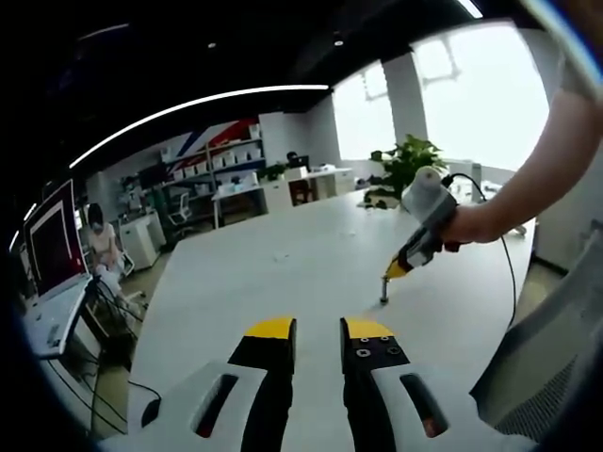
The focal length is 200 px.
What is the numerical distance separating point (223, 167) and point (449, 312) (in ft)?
18.613

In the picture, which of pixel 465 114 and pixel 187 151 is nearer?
pixel 465 114

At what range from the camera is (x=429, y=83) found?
1.773 m

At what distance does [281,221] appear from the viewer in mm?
989

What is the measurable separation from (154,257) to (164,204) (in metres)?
1.114

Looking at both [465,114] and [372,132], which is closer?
[465,114]

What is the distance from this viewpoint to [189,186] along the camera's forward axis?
15.383ft

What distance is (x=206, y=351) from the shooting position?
11.23 inches

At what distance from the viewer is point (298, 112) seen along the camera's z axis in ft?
17.562

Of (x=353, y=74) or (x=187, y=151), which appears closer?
(x=353, y=74)

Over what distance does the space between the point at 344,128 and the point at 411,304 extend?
4.447 meters

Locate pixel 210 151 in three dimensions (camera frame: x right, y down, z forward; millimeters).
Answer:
(-2876, -2186, 4686)

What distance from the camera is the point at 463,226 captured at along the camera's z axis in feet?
0.738

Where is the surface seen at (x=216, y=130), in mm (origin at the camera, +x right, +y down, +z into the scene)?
(-2796, -2839, 4679)

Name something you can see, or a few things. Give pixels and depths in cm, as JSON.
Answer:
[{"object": "stud", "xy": [383, 293], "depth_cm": 35.6}, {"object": "plant", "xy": [405, 165], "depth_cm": 85.3}]

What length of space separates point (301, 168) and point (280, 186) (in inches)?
20.10

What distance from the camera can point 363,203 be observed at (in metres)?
1.082

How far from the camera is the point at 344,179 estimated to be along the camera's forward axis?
11.050ft
